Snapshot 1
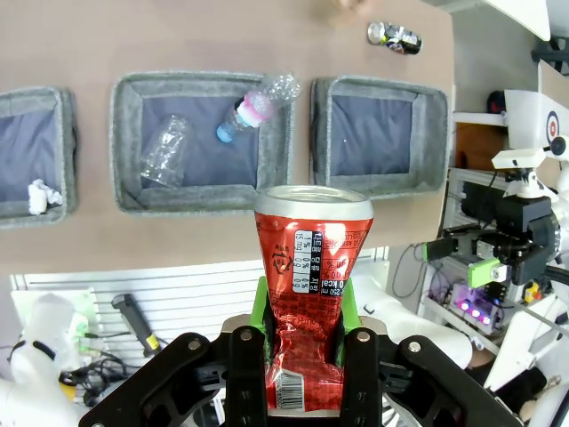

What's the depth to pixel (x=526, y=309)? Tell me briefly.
Close to 1271 mm.

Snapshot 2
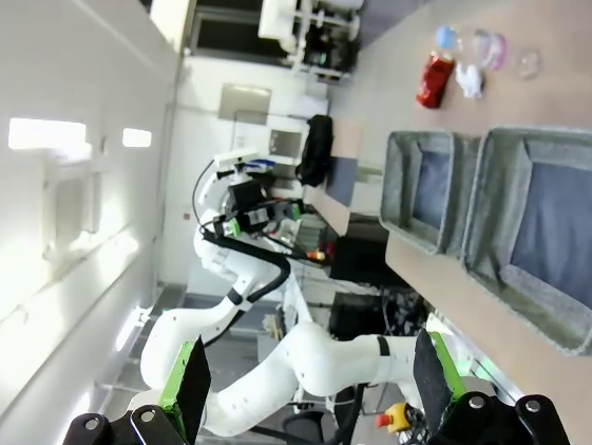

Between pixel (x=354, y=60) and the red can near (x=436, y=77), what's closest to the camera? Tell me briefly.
The red can near (x=436, y=77) is closest.

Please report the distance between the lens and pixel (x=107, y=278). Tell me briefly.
I'd estimate 3413 mm.

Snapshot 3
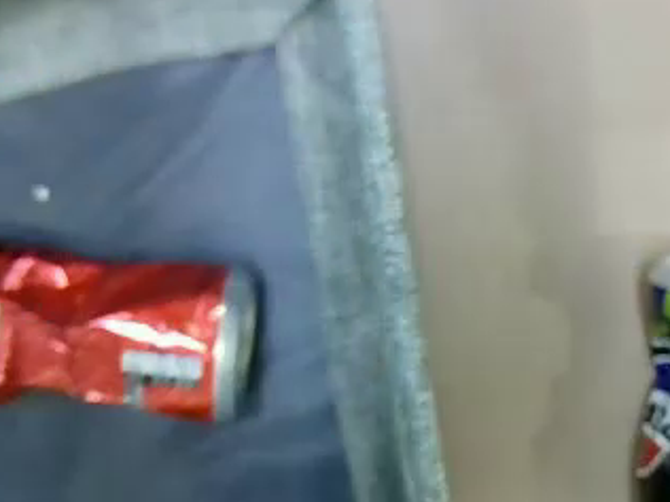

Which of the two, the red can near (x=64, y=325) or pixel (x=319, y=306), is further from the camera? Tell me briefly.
Pixel (x=319, y=306) sits farther back.

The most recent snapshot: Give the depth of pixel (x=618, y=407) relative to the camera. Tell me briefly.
I'd say 274 mm.

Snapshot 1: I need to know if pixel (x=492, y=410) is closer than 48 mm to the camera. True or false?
False

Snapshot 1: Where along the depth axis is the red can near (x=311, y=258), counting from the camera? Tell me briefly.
Maybe 108 mm.

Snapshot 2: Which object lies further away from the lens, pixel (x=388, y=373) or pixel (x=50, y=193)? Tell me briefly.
Pixel (x=50, y=193).

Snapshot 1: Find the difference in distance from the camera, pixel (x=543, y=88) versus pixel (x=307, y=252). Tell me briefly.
Just about 948 mm.

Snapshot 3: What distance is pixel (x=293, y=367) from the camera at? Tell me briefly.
272 mm or so.

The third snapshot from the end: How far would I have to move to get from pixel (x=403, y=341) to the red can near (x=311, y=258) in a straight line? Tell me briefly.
I get 44 mm.

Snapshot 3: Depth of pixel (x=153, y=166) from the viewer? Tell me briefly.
It's 266 mm away.

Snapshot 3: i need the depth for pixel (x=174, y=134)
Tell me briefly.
Looks like 264 mm.

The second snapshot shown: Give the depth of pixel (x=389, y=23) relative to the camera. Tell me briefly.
Pixel (x=389, y=23) sits about 3499 mm away.

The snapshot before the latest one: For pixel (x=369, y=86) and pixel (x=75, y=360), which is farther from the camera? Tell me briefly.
Pixel (x=369, y=86), it's more distant.

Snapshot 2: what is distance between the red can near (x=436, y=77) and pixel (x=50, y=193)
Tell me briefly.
2496 mm

